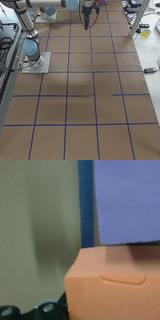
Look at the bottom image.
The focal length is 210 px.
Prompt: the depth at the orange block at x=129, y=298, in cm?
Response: 10.3 centimeters

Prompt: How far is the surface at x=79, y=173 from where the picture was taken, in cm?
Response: 15.0 centimeters

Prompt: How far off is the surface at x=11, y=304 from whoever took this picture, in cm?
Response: 18.2 centimeters

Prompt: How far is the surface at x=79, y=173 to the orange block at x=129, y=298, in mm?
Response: 92 millimeters

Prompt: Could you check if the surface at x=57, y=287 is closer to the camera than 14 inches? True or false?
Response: true

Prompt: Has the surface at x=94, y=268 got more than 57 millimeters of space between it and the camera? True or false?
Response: true

